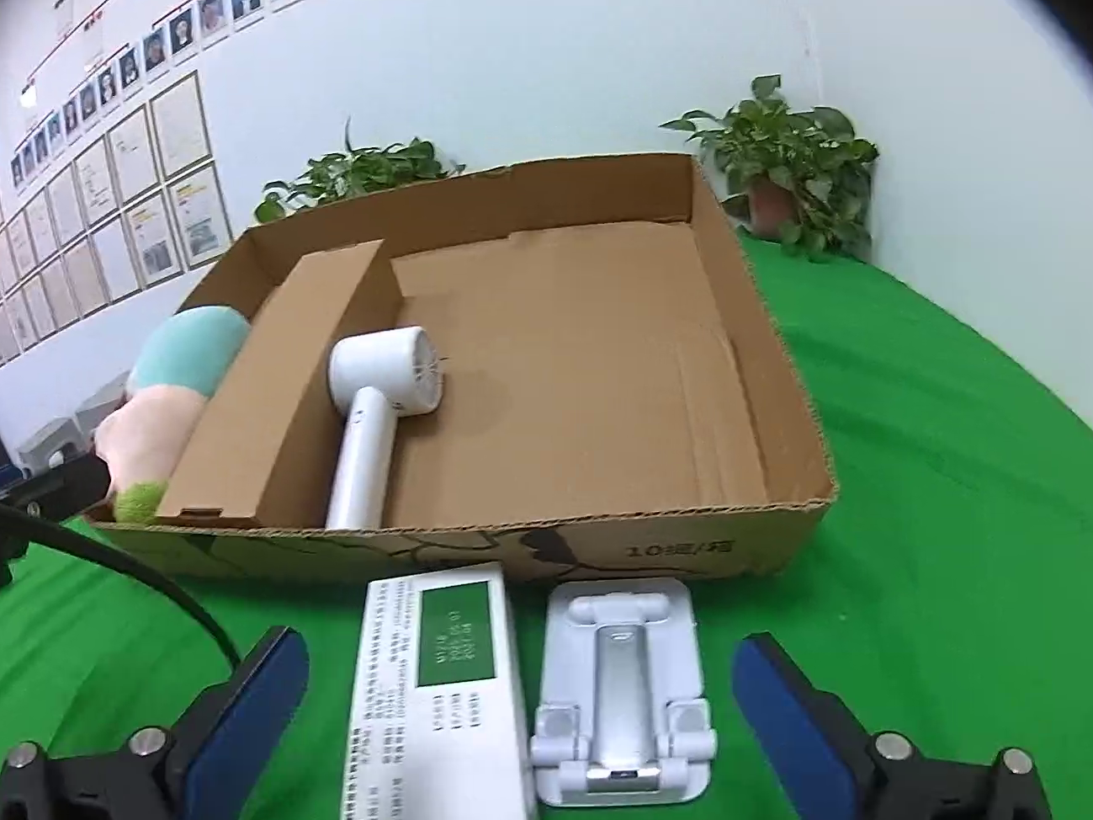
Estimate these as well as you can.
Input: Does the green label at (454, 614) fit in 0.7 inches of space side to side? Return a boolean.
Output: False
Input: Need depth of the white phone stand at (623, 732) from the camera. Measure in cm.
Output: The camera is 16.2 centimeters from the white phone stand at (623, 732).
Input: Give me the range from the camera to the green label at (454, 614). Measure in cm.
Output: Roughly 19.7 centimeters from the viewpoint.
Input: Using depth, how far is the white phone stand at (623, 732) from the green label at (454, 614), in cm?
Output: It comes to 7.9 centimeters.
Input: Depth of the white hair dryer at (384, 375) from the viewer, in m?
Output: I'd estimate 0.295 meters.
